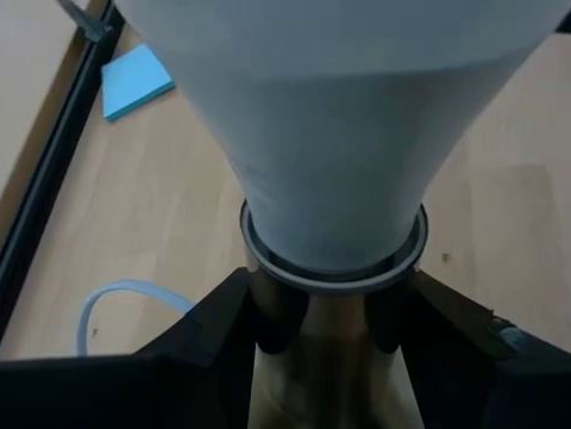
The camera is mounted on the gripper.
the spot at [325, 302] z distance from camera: 0.071m
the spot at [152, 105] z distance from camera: 0.352m
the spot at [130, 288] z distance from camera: 0.277m
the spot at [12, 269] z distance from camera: 0.317m
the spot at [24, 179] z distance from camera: 0.365m
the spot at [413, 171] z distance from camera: 0.054m
